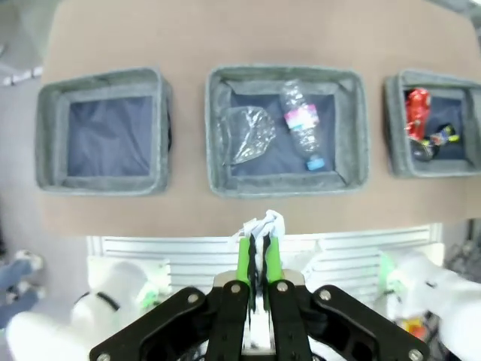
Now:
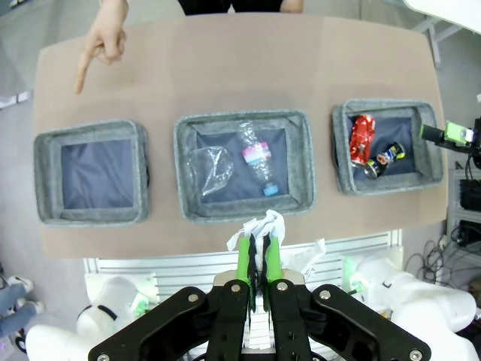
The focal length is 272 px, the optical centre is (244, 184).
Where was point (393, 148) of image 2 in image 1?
[446, 129]
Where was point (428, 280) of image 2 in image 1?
hidden
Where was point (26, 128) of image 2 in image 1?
hidden
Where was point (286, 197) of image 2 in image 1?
[332, 174]
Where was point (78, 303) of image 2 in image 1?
[81, 289]
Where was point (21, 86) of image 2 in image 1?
[37, 60]
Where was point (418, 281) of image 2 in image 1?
[466, 281]
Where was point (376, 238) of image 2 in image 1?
[417, 233]
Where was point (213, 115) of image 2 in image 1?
[255, 66]
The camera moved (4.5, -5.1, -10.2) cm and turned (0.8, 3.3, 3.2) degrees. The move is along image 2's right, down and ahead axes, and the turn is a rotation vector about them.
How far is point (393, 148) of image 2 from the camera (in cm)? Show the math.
In image 1: (446, 129)
Lens distortion: too large to triangulate
Estimated depth ≈ 60.7 cm
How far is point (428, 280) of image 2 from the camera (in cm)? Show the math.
In image 1: hidden, so can't triangulate
Estimated depth ≈ 162.4 cm
